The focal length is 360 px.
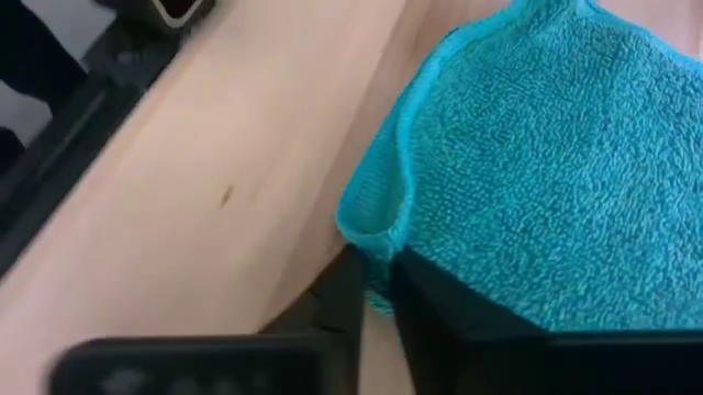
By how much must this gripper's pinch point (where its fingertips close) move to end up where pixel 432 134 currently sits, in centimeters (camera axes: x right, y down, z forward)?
(1.5, -3.8, 0.1)

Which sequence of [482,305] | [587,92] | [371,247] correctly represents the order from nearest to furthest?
[482,305]
[371,247]
[587,92]

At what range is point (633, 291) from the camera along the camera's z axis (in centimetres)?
9.6

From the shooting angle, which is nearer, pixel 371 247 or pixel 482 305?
pixel 482 305

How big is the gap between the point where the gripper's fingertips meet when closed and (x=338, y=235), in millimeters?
17

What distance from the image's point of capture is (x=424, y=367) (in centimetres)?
7.6

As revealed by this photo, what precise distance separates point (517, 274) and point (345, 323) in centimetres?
5.8

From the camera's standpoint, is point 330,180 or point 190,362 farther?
point 330,180

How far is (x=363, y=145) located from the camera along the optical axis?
4.38 inches

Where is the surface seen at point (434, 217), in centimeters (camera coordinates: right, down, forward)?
(2.4, 0.6, 10.1)

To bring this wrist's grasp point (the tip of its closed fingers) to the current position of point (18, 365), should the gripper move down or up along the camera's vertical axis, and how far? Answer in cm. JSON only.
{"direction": "down", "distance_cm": 2.2}

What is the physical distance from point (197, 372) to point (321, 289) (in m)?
0.040

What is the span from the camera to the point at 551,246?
99 millimetres

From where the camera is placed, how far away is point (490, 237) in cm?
9.9

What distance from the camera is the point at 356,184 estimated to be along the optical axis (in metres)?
0.106

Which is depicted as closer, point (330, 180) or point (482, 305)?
point (482, 305)

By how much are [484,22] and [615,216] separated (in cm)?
7.5

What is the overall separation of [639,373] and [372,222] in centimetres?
6.9

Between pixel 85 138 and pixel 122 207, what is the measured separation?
25mm

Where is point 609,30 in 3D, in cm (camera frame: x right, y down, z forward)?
(9.1, -5.9, 12.4)

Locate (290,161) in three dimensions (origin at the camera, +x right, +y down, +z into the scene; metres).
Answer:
(-0.018, -0.011, 0.107)

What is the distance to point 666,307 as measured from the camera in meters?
0.095

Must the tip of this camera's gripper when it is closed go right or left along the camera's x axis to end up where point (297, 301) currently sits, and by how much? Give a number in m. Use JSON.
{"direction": "left", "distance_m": 0.021}

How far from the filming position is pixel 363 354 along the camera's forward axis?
0.308 feet

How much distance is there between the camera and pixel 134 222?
0.320 ft

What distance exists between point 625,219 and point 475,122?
0.170ft

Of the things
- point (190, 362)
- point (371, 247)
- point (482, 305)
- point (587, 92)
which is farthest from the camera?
point (587, 92)
